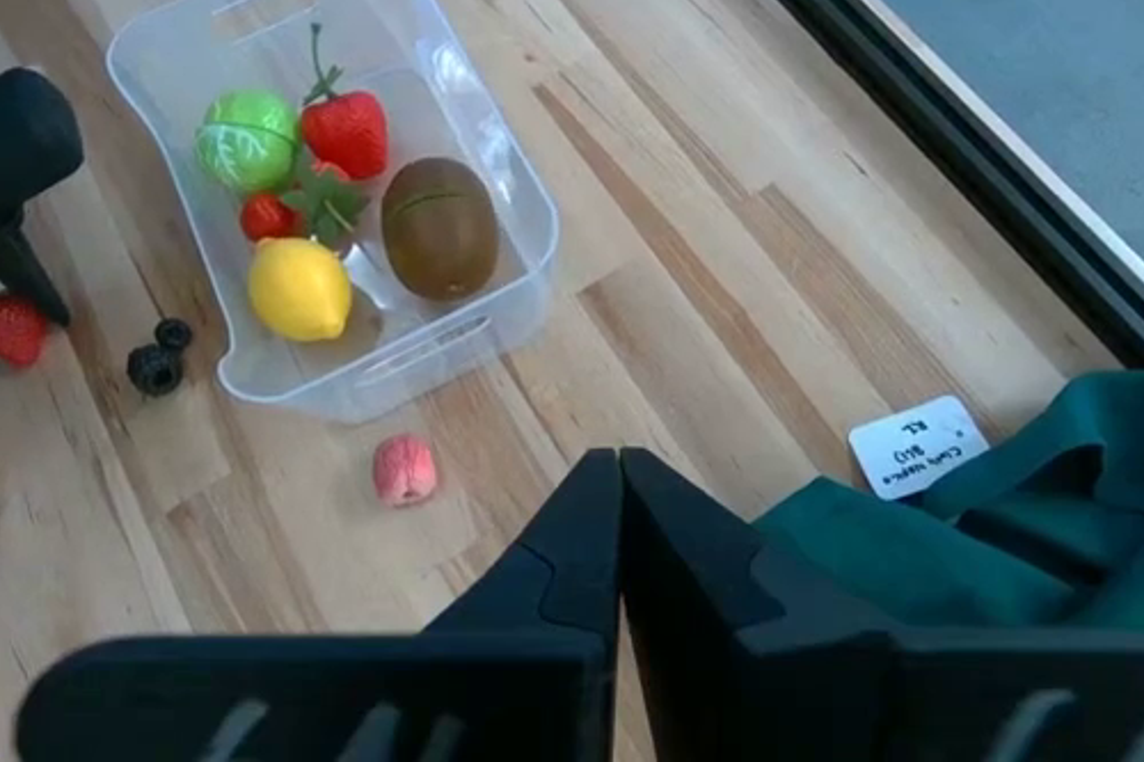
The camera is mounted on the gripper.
Give the depth of the green ball seen at 248,138 relative to the camera. Report lengths in centimetres. Digits only.
Answer: 35.5
Work out how far the kiwi seen at 438,227 is from the camera's viewpoint. Report lengths in centimetres. Digits only.
Answer: 33.3
Not the length, the width: how wide is the kiwi seen at 438,227? Report lengths in centimetres. Digits only.
Answer: 5.4
I'm about to grab the green ball seen at 248,138. How wide is it? Report lengths in centimetres. Digits only.
Answer: 4.8
Please estimate how far the kiwi seen at 438,227 lies from the lemon seen at 303,289. Report lengths in centimetres. Digits only.
Answer: 6.8
